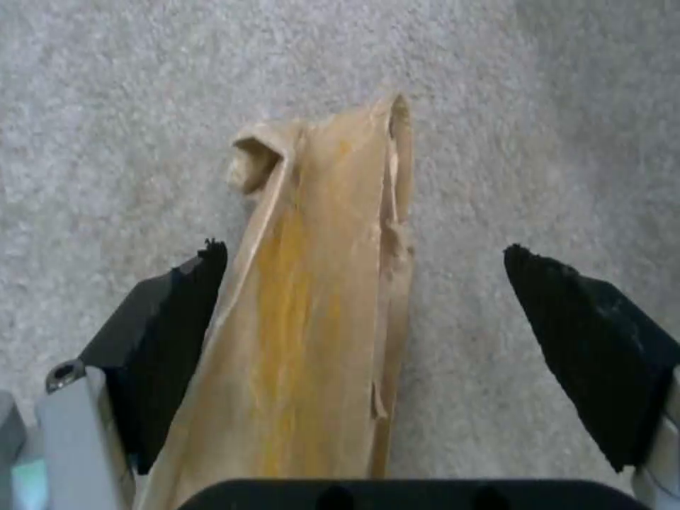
The extra depth of the point at column 421, row 234 over the point at column 83, row 332 is 0.033 m.
A string stretched from the point at column 165, row 238 to the point at column 273, row 307 would measure 0.063 m.
The camera sees the point at column 273, row 307 at a depth of 0.128 m.
Of the point at column 540, row 303 and the point at column 165, row 238, the one in front from the camera's view is the point at column 540, row 303.
Looking through the camera, the point at column 180, row 141 is about 0.164 m away.
